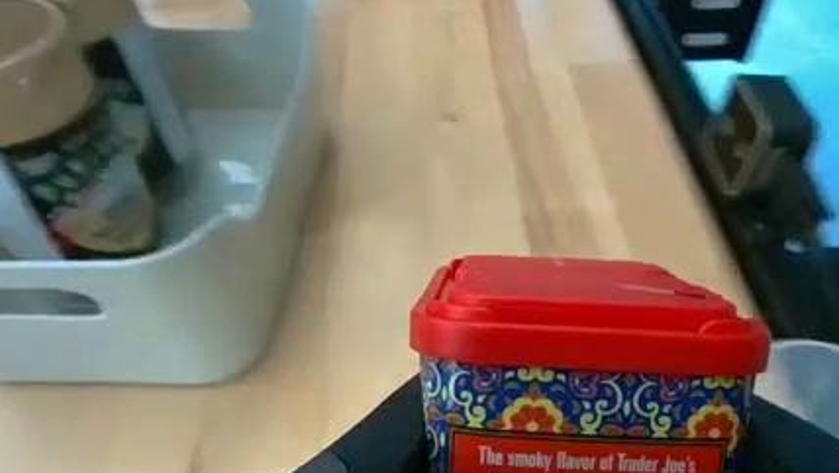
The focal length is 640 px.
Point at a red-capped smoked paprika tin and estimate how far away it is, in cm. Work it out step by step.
Position in the image: (592, 358)
Edges: (430, 448), (738, 448)
Size in the image = 738 - 430 = 308 px
True size ≈ 3.6 cm
Distance from the camera = focal length · true size / size in the image = 640 · 3.6 / 308 = 7.5 cm
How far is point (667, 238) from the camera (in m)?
0.313
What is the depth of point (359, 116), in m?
0.371
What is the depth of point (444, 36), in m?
0.435
